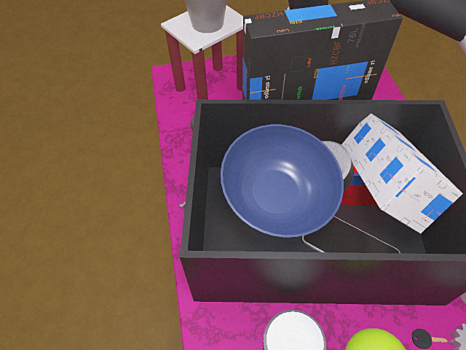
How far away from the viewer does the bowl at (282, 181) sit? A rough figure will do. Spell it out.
Fifty-six centimetres.

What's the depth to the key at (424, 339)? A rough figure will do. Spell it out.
Fifty-five centimetres.

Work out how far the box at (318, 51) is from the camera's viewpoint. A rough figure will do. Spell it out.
Fifty-five centimetres.

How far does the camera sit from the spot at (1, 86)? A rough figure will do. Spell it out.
Two hundred twenty centimetres.

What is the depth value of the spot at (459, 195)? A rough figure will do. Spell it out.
Forty-five centimetres.

